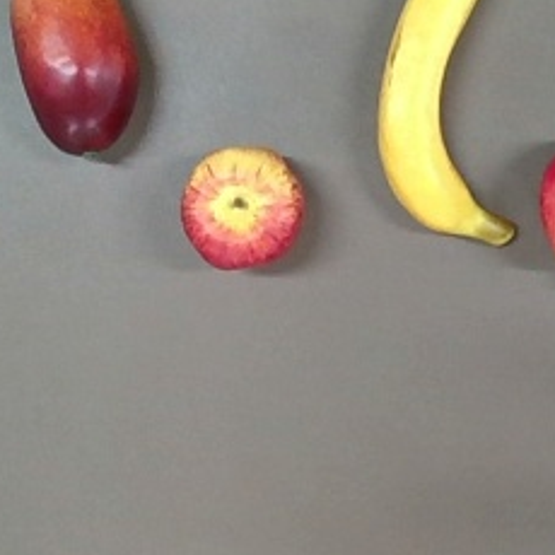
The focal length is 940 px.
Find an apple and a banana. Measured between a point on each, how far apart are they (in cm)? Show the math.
Apple: at (242, 206), depth: about 52.3 cm
Banana: at (428, 68), depth: about 52.7 cm
Offset across the image: about 13.1 cm
Depth offset = 52.7 - 52.3 = 0.4 cm
Total distance = sqrt(offset across the image^2 + depth offset^2) = sqrt(13.1^2 + 0.4^2) = 13.1 cm
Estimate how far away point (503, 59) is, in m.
0.56
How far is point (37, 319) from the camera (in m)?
0.61
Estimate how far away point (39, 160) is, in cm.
58.5
